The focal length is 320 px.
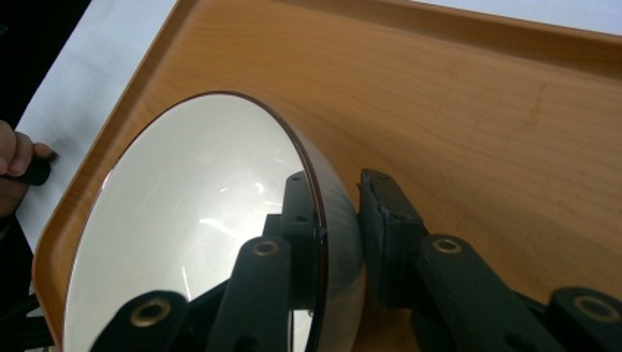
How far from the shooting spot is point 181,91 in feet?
0.753

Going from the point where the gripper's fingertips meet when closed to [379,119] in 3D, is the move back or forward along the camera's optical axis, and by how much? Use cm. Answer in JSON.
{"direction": "forward", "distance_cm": 3.8}

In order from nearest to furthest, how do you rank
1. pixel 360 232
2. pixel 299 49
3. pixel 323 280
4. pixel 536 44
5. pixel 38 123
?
1. pixel 323 280
2. pixel 360 232
3. pixel 536 44
4. pixel 299 49
5. pixel 38 123

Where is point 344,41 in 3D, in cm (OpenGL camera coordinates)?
(1.8, 7.2, -17.2)

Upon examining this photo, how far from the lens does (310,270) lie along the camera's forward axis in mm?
69

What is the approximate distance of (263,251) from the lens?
64 mm

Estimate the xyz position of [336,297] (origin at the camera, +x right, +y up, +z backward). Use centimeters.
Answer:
(0.6, -2.8, -7.3)

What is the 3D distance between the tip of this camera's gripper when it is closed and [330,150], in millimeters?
49

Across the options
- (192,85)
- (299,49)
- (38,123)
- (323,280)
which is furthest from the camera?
(38,123)

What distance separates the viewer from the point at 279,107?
0.181 metres

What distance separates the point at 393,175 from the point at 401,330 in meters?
0.062

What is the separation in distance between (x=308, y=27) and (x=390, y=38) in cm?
5.4

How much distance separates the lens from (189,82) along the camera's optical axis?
0.746 ft

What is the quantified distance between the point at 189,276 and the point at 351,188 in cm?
8.9

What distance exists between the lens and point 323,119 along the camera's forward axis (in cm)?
16.5

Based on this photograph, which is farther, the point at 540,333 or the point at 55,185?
the point at 55,185

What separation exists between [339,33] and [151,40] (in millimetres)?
188

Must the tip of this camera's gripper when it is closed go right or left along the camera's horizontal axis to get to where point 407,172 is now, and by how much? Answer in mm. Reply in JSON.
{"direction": "right", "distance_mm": 33}

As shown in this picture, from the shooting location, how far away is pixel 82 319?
0.121 m

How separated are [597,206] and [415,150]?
6.3 cm

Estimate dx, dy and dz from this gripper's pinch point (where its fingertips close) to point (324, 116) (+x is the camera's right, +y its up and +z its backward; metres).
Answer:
(-0.001, 0.037, -0.053)

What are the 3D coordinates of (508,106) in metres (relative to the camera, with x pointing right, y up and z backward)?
(0.078, 0.027, -0.125)

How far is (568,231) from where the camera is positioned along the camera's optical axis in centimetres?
10.6

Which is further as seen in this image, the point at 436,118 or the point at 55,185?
the point at 55,185

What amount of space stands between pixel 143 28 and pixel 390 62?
0.246 metres

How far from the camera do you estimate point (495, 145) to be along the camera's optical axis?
0.123 m

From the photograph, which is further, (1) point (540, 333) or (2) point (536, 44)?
(2) point (536, 44)
